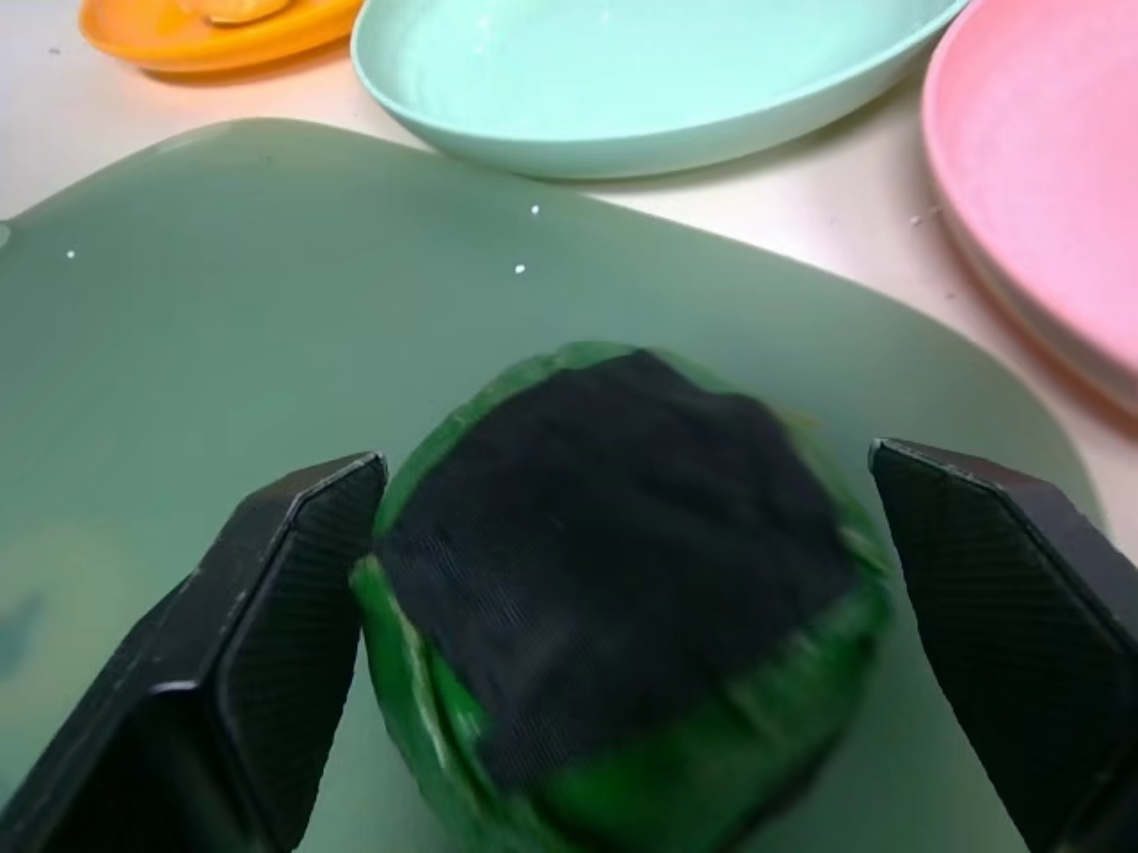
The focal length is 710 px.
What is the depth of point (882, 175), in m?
0.17
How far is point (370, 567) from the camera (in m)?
0.07
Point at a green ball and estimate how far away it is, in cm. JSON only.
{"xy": [621, 589], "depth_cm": 6.9}
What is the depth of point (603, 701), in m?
0.06
